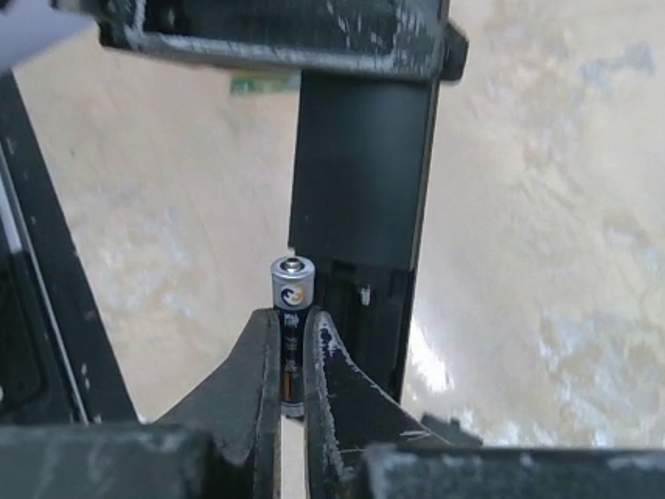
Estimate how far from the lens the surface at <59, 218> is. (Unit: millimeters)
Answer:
500 millimeters, roughly.
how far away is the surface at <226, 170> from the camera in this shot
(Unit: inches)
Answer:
Somewhere near 19.3 inches.
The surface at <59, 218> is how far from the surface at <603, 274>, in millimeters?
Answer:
About 417 millimeters, straight-line.
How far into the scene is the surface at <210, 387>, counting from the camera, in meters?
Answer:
Close to 0.095 meters.
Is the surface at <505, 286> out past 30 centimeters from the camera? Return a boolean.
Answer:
True
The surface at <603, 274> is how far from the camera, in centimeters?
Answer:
40.2 centimeters or so.
